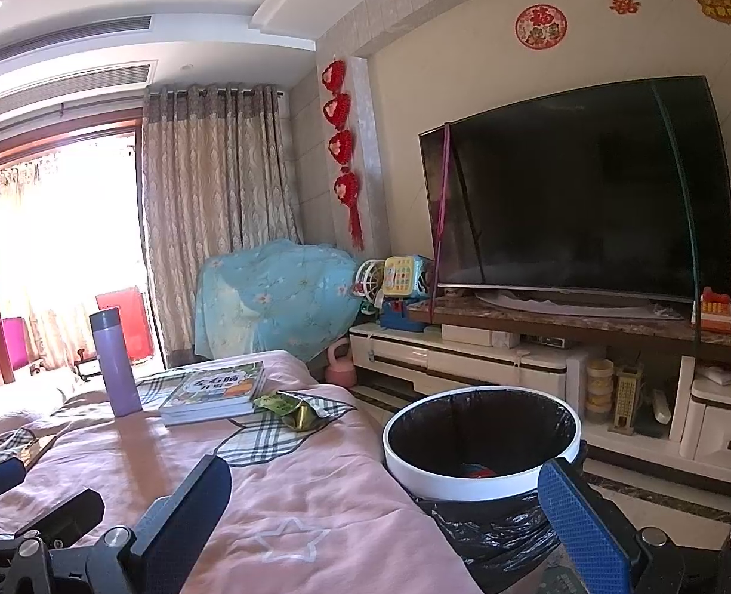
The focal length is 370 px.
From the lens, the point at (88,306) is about 2964 mm away.
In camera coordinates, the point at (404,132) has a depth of 1846 mm.
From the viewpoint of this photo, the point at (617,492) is 737 mm away.
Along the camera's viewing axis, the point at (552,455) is 336 mm out.
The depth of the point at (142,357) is 3246 mm.
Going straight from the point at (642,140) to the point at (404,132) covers 1265 mm.
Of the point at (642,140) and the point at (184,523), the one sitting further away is the point at (642,140).
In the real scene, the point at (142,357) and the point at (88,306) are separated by 810 mm, point to point.
